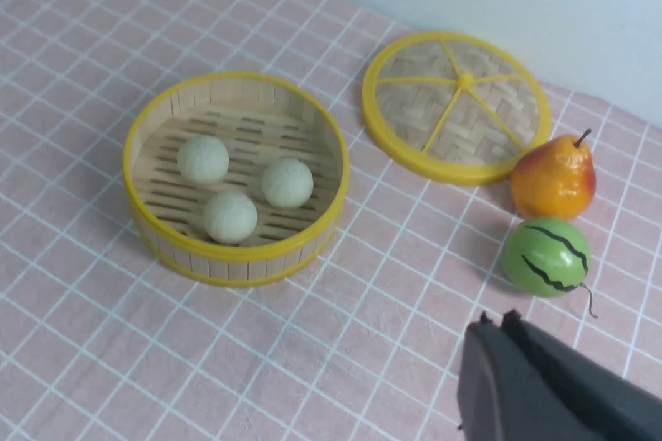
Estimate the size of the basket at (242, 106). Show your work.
True span ≈ 21.2 cm
Opposite edges: (130, 201), (347, 156)
Span in the image = √((347 − 130)² + (201 − 156)²) = 222 px
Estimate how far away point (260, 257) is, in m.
0.506
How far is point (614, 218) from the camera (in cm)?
61.0
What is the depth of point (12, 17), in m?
0.732
